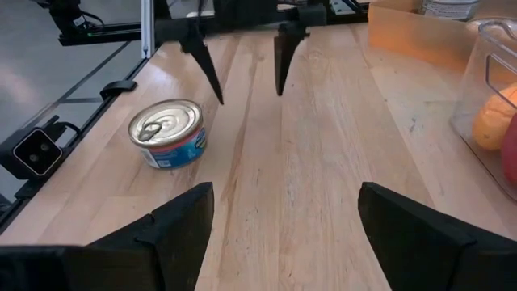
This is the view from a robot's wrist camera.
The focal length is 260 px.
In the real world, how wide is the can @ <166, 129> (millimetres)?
76 mm.
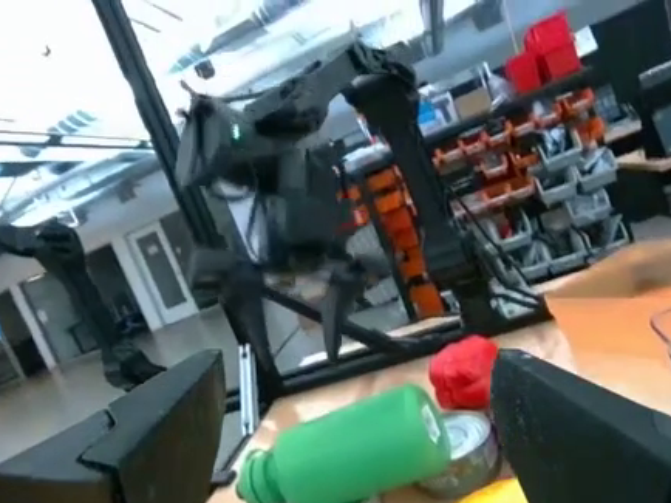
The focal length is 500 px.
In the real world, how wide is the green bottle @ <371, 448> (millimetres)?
70 mm.
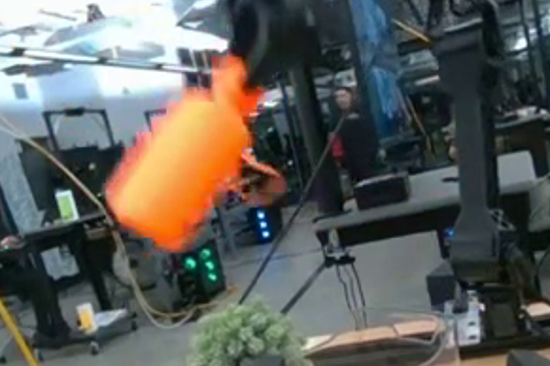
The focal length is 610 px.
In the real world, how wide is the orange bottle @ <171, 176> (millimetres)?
80 mm.
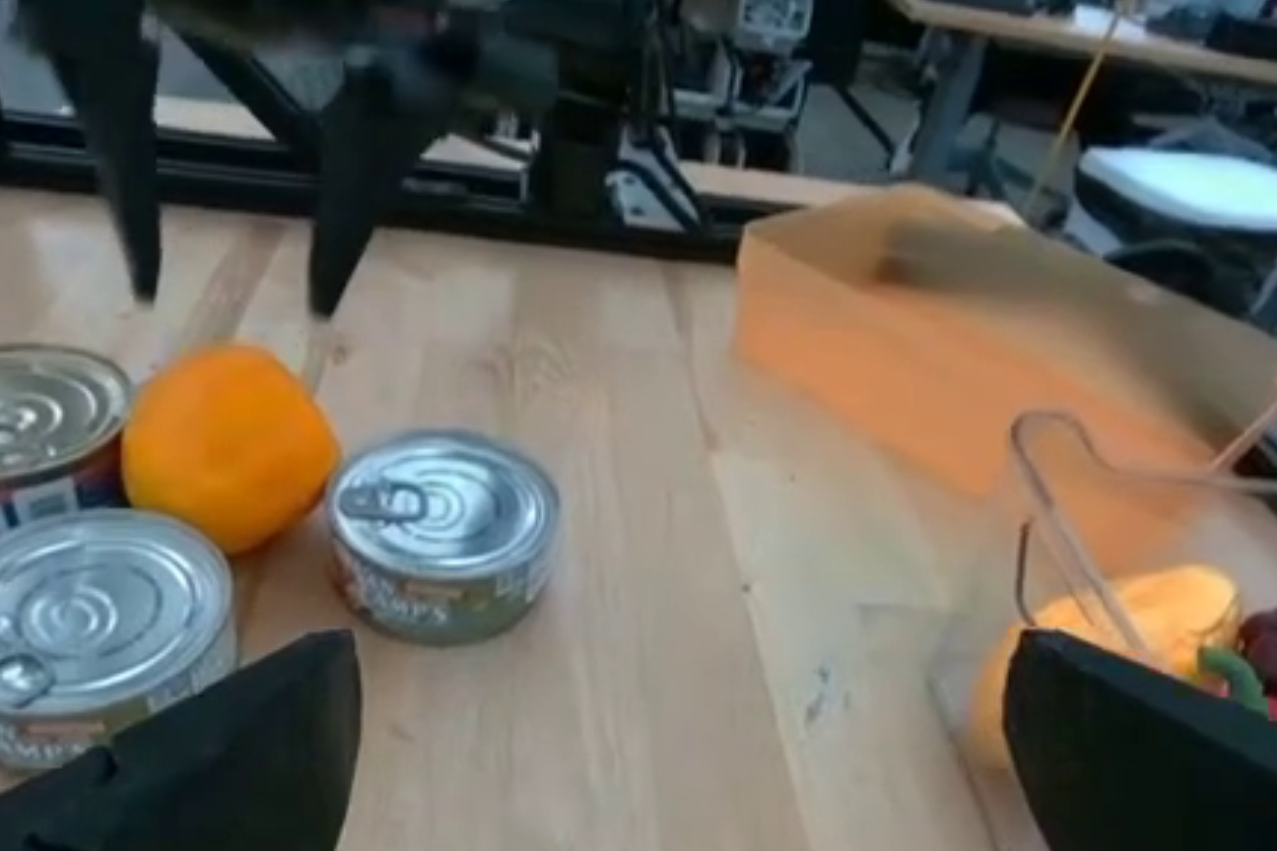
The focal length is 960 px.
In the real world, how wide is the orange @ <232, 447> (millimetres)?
69 mm.
